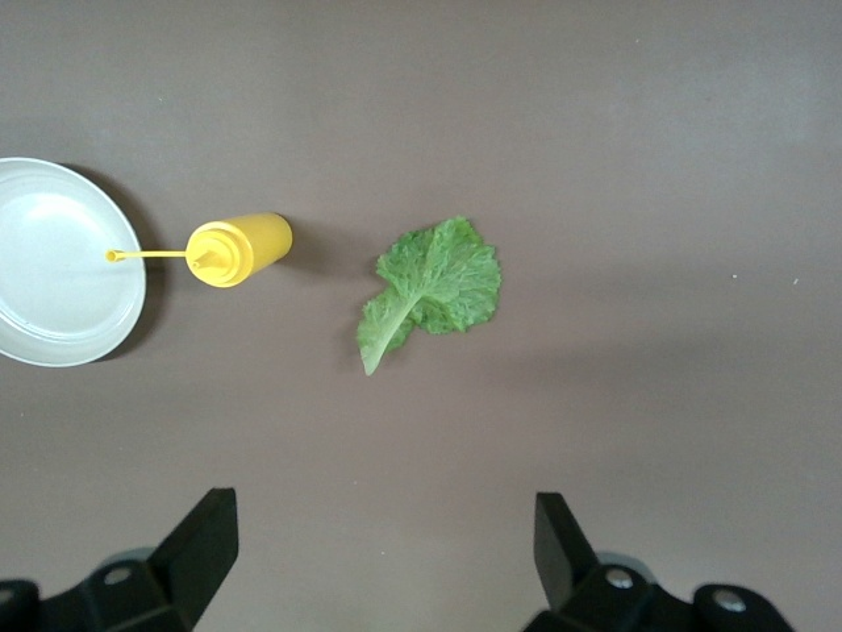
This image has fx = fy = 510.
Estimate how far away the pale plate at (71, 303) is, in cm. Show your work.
Physical span: about 19.0 cm
Edge pixels: (73, 171), (73, 365)
Span in the image = 365 - 171 = 194 px
Depth = focal length * physical span / span in the image = 510 * 19.0 / 194 = 49.9 cm
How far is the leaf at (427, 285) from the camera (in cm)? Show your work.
Physical span: about 14.1 cm
Edge pixels: (363, 315), (493, 255)
Span in the image = sqrt((493 - 363)^2 + (315 - 255)^2) = 143 px
Depth = focal length * physical span / span in the image = 510 * 14.1 / 143 = 50.3 cm
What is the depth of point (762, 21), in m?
0.462
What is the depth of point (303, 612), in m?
0.614
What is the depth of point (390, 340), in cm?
49.5
